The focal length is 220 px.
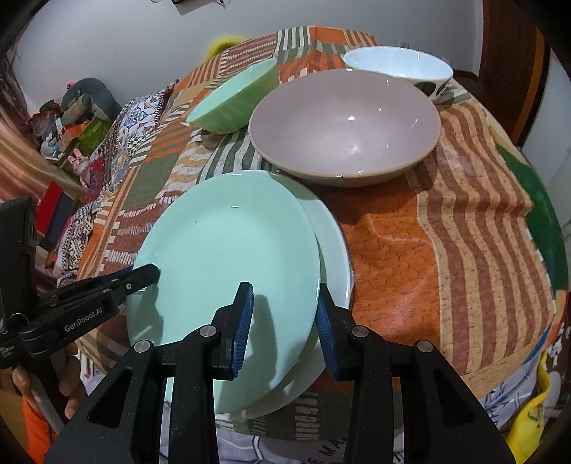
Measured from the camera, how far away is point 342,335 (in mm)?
75

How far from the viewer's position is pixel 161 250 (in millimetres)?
185

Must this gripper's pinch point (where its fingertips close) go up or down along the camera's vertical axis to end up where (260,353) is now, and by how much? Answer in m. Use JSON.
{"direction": "down", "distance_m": 0.027}

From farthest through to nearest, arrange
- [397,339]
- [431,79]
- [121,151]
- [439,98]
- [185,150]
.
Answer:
[121,151] > [185,150] > [439,98] > [431,79] > [397,339]

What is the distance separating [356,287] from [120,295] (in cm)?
17.0

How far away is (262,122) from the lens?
0.569 feet

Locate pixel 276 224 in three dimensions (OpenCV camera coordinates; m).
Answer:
(-0.002, -0.008, 0.142)

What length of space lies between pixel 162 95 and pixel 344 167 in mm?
787

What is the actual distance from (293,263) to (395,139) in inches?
5.47

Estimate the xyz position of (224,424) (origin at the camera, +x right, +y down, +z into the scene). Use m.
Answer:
(-0.043, 0.147, 0.123)

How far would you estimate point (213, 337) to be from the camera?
0.07 m

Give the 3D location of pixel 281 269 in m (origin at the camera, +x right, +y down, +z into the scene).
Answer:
(0.001, 0.019, 0.131)

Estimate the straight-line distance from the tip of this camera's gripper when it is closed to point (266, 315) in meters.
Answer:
0.01

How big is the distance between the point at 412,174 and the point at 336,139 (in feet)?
0.27

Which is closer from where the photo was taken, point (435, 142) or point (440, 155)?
point (435, 142)

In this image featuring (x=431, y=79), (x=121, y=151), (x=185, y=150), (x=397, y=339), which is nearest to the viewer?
(x=397, y=339)

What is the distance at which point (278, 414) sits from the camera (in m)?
0.11

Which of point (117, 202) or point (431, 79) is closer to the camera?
point (431, 79)

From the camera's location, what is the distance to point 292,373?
4.05 inches

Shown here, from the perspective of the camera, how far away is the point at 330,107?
0.632 ft

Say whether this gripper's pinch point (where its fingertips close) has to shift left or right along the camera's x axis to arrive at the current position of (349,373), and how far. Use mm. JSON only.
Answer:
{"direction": "right", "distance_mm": 23}

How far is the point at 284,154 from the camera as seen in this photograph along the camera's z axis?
0.559ft

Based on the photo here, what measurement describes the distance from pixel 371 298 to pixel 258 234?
0.279 ft

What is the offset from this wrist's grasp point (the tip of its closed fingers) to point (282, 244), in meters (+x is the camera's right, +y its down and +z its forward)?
(0.001, -0.032, 0.007)

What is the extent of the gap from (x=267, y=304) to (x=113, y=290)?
0.12 metres

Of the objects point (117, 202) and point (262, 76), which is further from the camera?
point (117, 202)

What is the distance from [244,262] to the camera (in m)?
0.15
